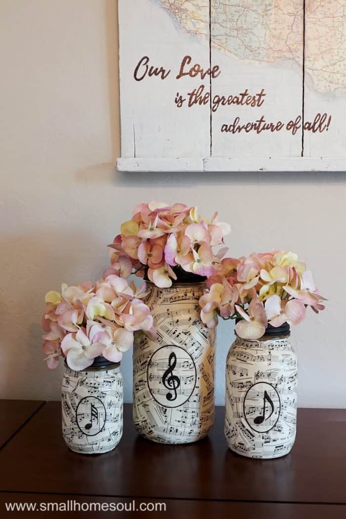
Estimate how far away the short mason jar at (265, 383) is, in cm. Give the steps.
Edges: (269, 324), (266, 459)
Actual span ≈ 21.3 cm
Span in pixels = √((269 - 266)² + (459 - 324)²) = 135 px
Focal length ≈ 480 px
Distance from the camera = focal length × actual span / span in pixels = 480 × 21.3 / 135 = 75.7 cm
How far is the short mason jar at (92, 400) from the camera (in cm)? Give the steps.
Edges: (97, 358), (96, 454)
Actual span ≈ 15.4 cm
Span in pixels = √((97 - 96)² + (454 - 358)²) = 96 px
Distance from the camera = focal length × actual span / span in pixels = 480 × 15.4 / 96 = 77.0 cm
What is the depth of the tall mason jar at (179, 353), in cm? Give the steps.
Edges: (174, 283), (174, 444)
Actual span ≈ 27.1 cm
Span in pixels = 444 - 283 = 161 px
Distance from the camera = focal length × actual span / span in pixels = 480 × 27.1 / 161 = 80.8 cm
